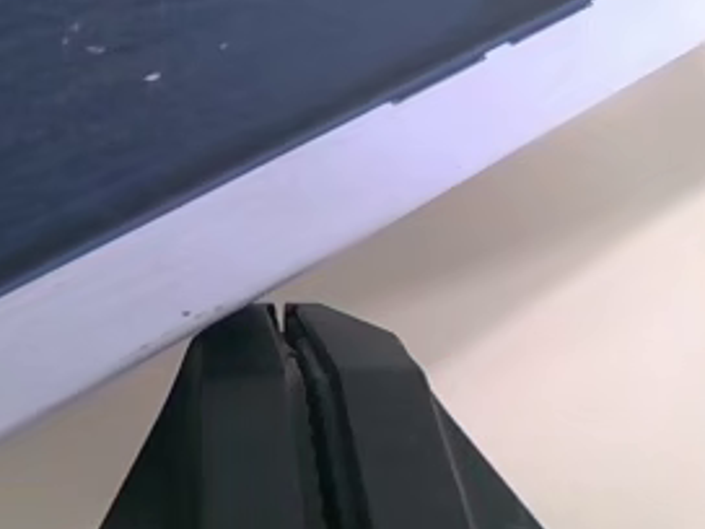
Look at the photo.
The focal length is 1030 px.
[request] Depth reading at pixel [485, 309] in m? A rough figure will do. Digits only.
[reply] 0.15
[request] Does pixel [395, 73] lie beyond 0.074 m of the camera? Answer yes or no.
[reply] Yes.
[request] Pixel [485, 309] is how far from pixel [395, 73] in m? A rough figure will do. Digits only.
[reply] 0.06
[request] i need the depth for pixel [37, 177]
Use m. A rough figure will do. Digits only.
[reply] 0.08
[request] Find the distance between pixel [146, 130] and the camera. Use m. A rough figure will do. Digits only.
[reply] 0.09
